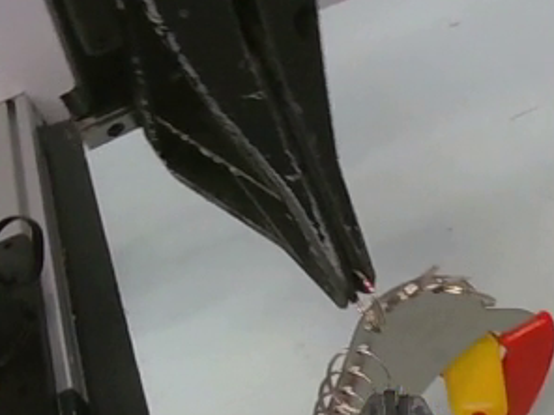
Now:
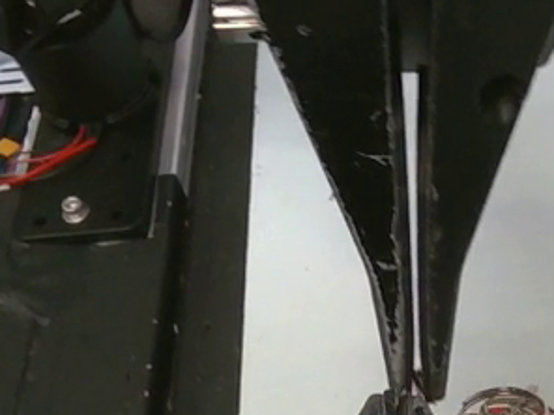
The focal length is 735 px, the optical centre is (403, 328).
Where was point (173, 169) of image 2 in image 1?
[69, 384]
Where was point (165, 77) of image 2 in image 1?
[39, 311]
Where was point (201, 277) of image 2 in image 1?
out of view
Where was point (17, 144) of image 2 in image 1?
out of view
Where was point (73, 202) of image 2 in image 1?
out of view
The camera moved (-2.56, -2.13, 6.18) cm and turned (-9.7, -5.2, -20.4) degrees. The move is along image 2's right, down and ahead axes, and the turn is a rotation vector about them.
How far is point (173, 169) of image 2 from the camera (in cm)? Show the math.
In image 1: (69, 384)
Lens distortion: small
With the camera's turn undone = (69, 384) rotated by (9.7, 5.2, 20.4) degrees = (164, 156)
Disparity in y = 156 − 169 = -13 px
Pixels from centre = 156 − 328 = -172 px
Depth = (focal length × move down − pixels from centre × move ahead) ÷ disparity = (735 × (-2.13) − (-172) × 6.18) ÷ (-13) = (-1565.55 − (-1062.96)) ÷ (-13) = -502.59 ÷ (-13) = 38.7 cm
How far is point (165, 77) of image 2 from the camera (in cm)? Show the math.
In image 1: (39, 311)
Lens distortion: small
With the camera's turn undone = (39, 311) rotated by (9.7, 5.2, 20.4) degrees = (157, 76)
Disparity in x = 157 − 165 = -8 px, too small to triangulate
Depth by eye ≈ 42.9 cm
